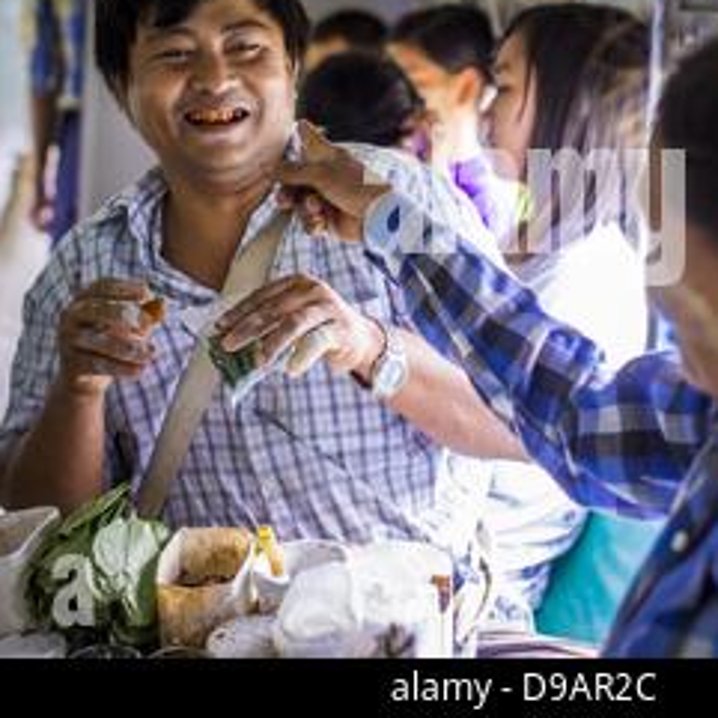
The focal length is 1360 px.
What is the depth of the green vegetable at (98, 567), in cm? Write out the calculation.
Edges: (122, 485), (121, 648)
Actual size ~ 14.3 cm
Size in pixels = sqrt((122 - 121)**2 + (648 - 485)**2) = 163 px
Depth = focal length * actual size / size in pixels = 1360 * 14.3 / 163 = 119.3 cm
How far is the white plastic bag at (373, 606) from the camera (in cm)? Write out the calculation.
Edges: (274, 619), (452, 619)
Actual size ~ 14.4 cm
Size in pixels = 452 - 274 = 178 px
Depth = focal length * actual size / size in pixels = 1360 * 14.4 / 178 = 110.0 cm
